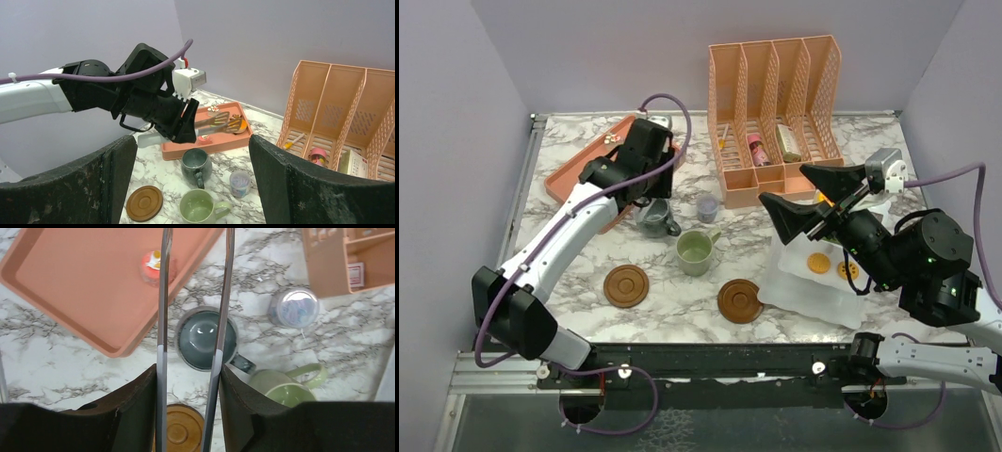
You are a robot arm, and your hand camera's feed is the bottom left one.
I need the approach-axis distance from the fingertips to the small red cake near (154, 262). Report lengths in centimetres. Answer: Roughly 19.0 cm.
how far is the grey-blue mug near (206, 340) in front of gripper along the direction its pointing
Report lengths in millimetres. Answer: Roughly 140 mm.
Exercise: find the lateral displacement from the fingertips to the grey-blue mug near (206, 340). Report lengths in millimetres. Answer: 20 mm to the right.
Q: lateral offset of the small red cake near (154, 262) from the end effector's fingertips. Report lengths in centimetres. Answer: 5.5 cm to the left.
